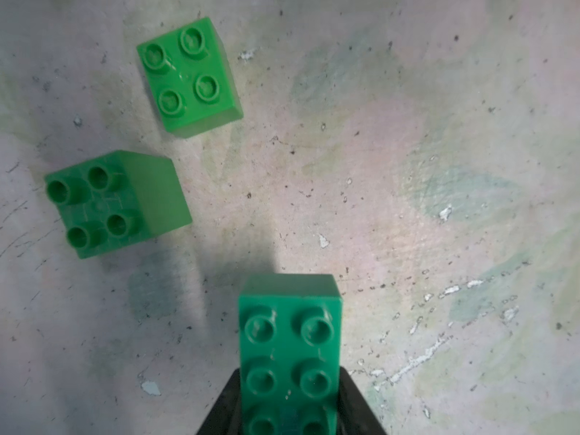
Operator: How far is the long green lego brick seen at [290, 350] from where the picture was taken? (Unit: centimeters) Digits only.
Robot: 7.0
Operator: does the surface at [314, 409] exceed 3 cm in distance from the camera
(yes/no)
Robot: yes
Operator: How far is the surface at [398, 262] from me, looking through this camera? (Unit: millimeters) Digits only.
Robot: 125
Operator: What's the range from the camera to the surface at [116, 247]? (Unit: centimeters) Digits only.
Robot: 9.0
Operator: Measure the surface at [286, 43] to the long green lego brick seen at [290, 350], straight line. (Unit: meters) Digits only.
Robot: 0.116
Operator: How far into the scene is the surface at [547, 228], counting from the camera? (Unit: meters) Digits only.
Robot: 0.121
